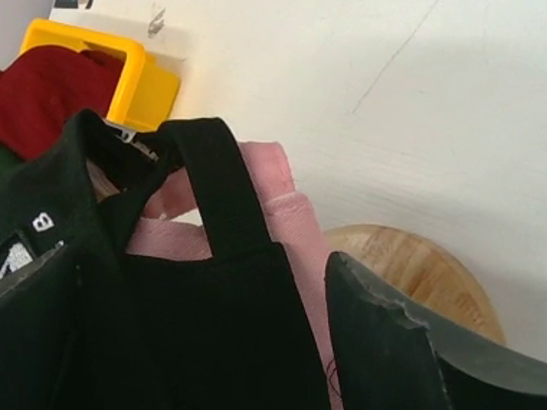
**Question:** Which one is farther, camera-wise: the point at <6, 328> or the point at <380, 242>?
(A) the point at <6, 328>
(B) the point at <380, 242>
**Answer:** B

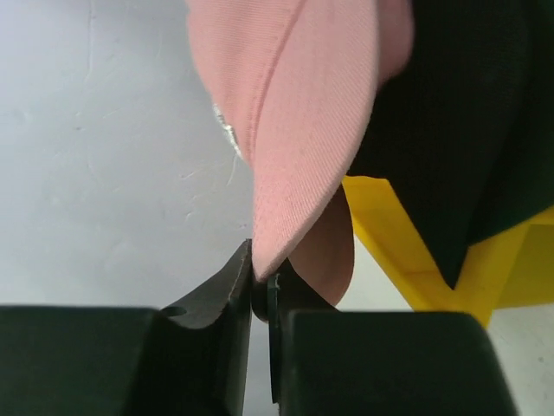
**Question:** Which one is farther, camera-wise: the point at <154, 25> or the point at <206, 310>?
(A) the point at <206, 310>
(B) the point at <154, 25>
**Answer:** B

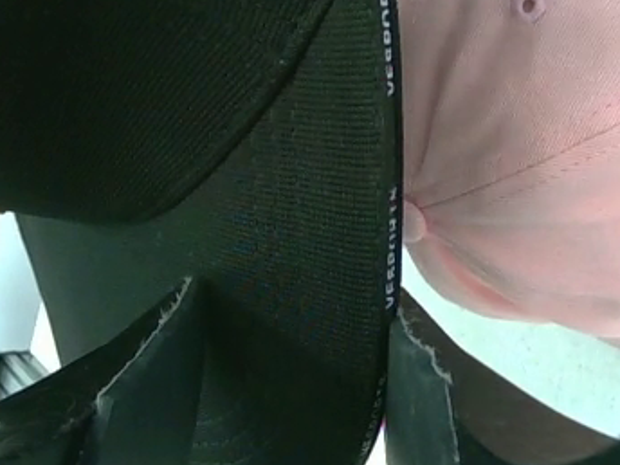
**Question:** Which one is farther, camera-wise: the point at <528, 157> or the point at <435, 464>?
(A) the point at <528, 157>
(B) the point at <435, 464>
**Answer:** A

